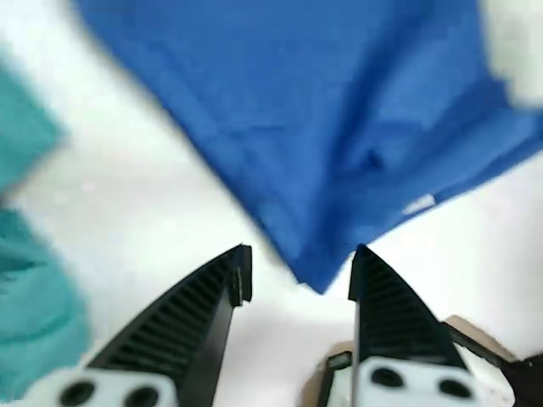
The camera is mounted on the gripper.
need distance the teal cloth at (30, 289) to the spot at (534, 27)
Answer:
Approximately 9.0 in.
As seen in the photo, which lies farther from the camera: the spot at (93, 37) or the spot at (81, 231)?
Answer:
The spot at (81, 231).
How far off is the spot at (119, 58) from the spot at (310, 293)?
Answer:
Approximately 5.5 in.
